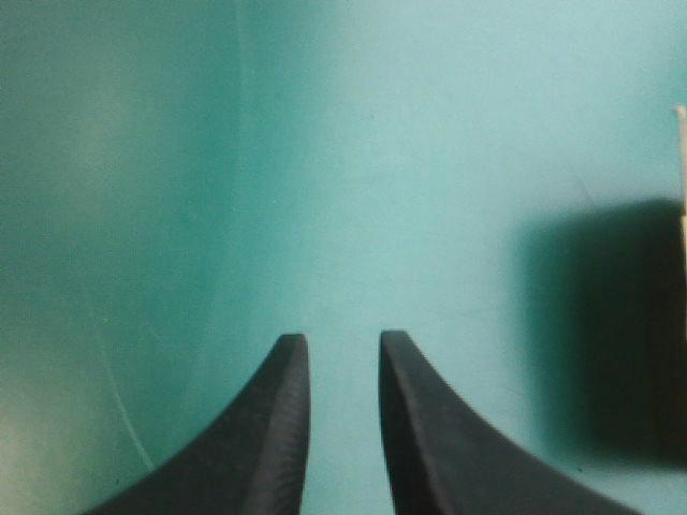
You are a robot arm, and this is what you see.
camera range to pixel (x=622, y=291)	11.0 inches
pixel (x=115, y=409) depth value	8.6 inches
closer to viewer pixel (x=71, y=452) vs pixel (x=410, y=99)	Pixel (x=71, y=452)
